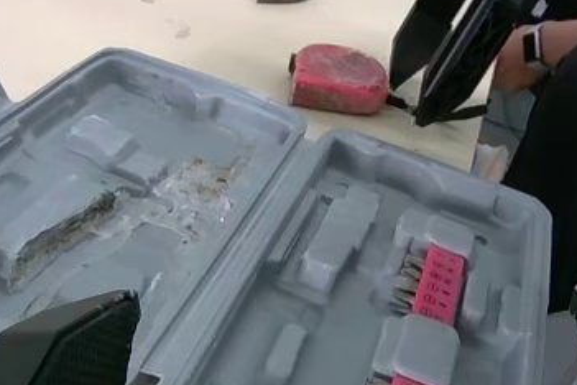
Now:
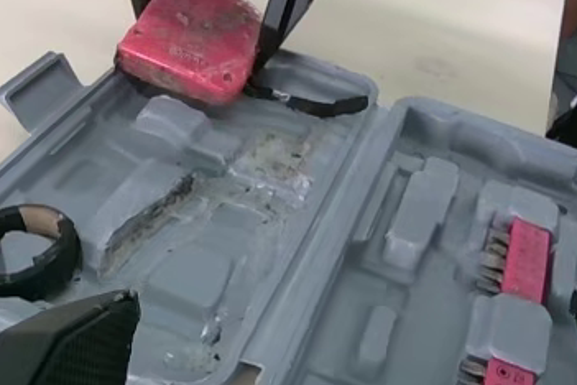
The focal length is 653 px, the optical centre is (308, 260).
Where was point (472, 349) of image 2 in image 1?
[378, 366]
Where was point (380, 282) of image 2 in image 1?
[295, 301]
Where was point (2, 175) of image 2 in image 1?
out of view
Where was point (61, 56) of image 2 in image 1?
out of view
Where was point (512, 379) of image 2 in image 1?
out of view
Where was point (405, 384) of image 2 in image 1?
out of view
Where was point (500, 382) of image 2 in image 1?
out of view
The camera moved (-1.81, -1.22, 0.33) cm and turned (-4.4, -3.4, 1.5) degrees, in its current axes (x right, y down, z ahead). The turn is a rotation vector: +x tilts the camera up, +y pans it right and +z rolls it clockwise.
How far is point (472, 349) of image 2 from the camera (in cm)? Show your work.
Same point in image 1: (378, 366)
Lens distortion: small
Without the rotation = (378, 366) rotated by (4.4, 3.4, -1.5) degrees = (419, 313)
Disparity in x = 419 - 472 = -53 px
Pixels from centre = 419 - 308 = 111 px
Depth = (focal length · move right - pixels from centre · move ahead) / disparity = (653 · (-1.81) - 111 · 0.33) / (-53) = (-1181.93 - 36.63) / (-53) = -1218.56 / (-53) = 23.0 cm
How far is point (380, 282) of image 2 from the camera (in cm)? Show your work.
Same point in image 1: (295, 301)
Lens distortion: small
Without the rotation = (295, 301) rotated by (4.4, 3.4, -1.5) degrees = (334, 251)
Disparity in x = 334 - 380 = -46 px
Pixels from centre = 334 - 308 = 26 px
Depth = (focal length · move right - pixels from centre · move ahead) / disparity = (653 · (-1.81) - 26 · 0.33) / (-46) = (-1181.93 - 8.58) / (-46) = -1190.51 / (-46) = 25.9 cm
